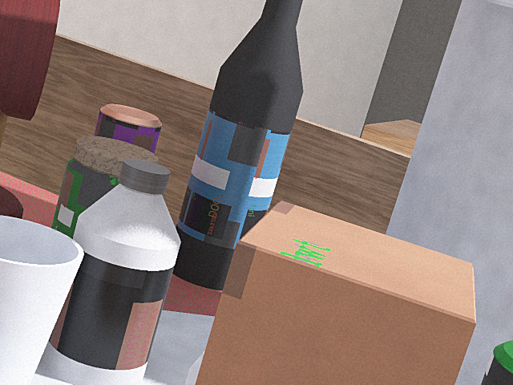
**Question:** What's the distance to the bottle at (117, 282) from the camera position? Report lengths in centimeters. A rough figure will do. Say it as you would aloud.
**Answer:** Fifty-nine centimetres.

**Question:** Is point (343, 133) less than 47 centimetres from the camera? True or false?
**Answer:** False.

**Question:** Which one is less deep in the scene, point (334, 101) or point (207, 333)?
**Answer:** Point (207, 333).

